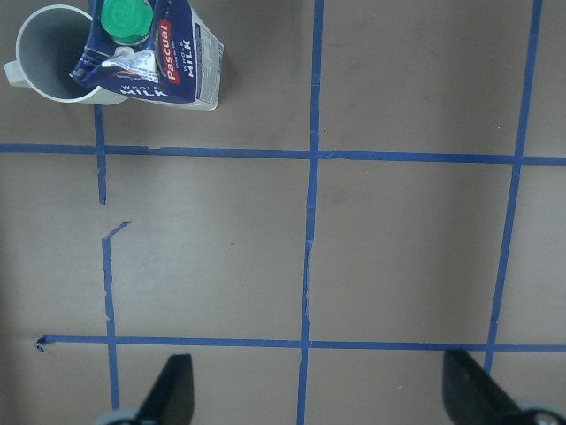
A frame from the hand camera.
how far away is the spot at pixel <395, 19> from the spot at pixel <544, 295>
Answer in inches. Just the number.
15.0

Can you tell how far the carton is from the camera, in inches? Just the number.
10.8

